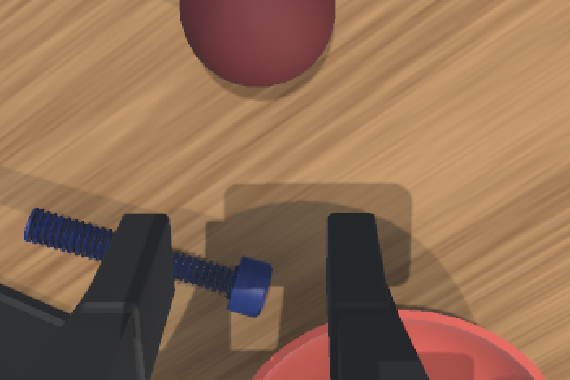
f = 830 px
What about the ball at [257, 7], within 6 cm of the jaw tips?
Nope
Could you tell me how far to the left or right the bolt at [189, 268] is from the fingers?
Left 2.8 cm
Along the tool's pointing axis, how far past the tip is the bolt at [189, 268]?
Roughly 11.2 cm
